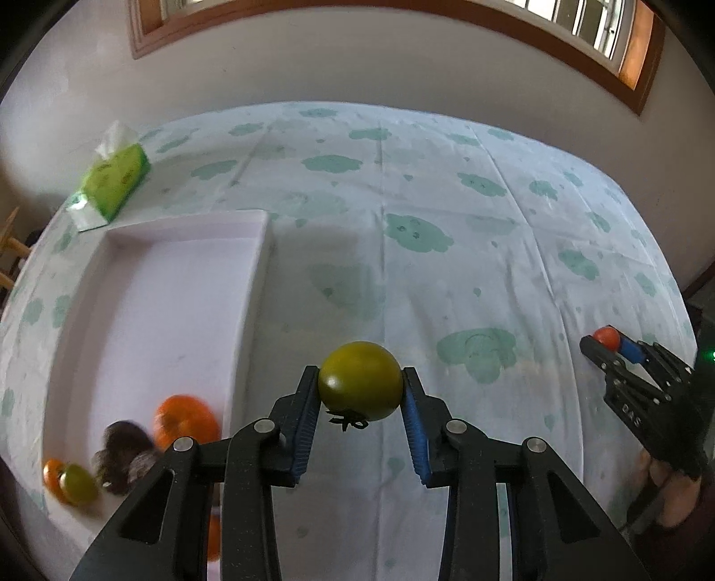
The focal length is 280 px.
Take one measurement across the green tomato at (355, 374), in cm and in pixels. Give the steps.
Physical span ≈ 3.4 cm
Opposite edges: (341, 345), (378, 420)
Apparent span = √((378 - 341)² + (420 - 345)²) = 84 px
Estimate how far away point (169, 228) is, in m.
0.21
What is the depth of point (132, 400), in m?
0.15
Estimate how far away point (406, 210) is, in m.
0.26
